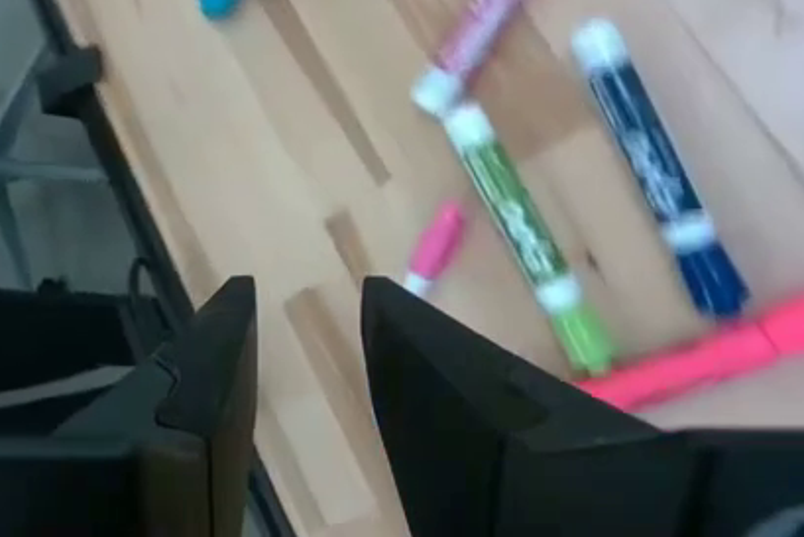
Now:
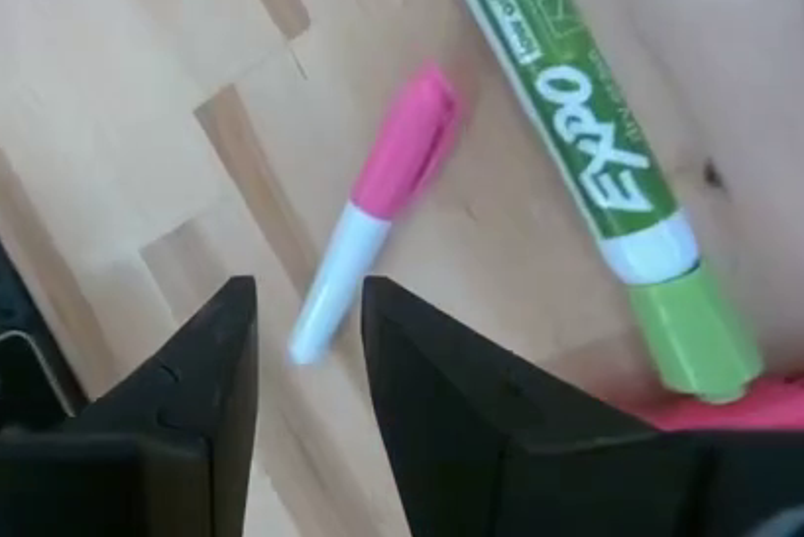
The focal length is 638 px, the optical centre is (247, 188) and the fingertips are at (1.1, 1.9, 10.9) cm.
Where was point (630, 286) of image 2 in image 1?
[551, 314]
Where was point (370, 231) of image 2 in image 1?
[420, 286]
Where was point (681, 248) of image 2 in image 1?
[574, 294]
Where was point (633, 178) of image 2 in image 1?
[543, 253]
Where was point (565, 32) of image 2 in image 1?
[511, 187]
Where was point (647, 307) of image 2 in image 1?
[560, 325]
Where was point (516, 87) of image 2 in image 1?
[490, 212]
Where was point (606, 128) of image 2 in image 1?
[530, 229]
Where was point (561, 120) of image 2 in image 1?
[510, 227]
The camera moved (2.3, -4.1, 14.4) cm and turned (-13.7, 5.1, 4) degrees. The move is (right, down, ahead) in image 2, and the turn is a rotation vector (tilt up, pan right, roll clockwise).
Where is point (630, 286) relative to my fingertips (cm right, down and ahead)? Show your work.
Match in image 1: (551, 314)
Lens distortion: small
With the camera's turn undone = (551, 314) rotated by (13.7, -5.1, -4) degrees = (483, 140)
Shift in x = 483 - 630 = -147 px
Pixels from centre = 483 - 247 = 236 px
Depth = (focal length * move right - pixels from centre * move ahead) / shift = (638 * 2.3 - 236 * 14.4) / (-147) = (1467.4 - 3398.4) / (-147) = -1931 / (-147) = 13.1 cm
Right of the camera = (x - centre x) * depth / focal length = (630 - 247) * 13.1 / 638 = 7.9 cm
Down from the camera = (y - centre y) * depth / focal length = (286 - 188) * 13.1 / 638 = 2.0 cm
From the fingertips = (right, down, depth) - fingertips = (7.9, 2.0, 13.1) - (1.1, 1.9, 10.9) = (6.8, 0.1, 2.2) cm
Would the fingertips close on that exact spot? no
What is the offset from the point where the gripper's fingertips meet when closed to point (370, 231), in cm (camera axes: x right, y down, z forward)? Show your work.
Match in image 1: (420, 286)
Lens distortion: small
With the camera's turn undone = (420, 286) rotated by (13.7, -5.1, -4) degrees = (360, 122)
Shift in y = 122 - 231 = -109 px
Pixels from centre = 122 - 188 = -66 px
Depth = (focal length * move down - pixels from centre * move ahead) / shift = (638 * (-4.1) - (-66) * 14.4) / (-109) = (-2615.8 - (-950.4)) / (-109) = -1665.4 / (-109) = 15.3 cm
Right of the camera = (x - centre x) * depth / focal length = (370 - 247) * 15.3 / 638 = 2.9 cm
Down from the camera = (y - centre y) * depth / focal length = (231 - 188) * 15.3 / 638 = 1.0 cm
From the fingertips = (right, down, depth) - fingertips = (2.9, 1.0, 15.3) - (1.1, 1.9, 10.9) = (1.8, -0.9, 4.4) cm
Would the fingertips close on that exact spot? no
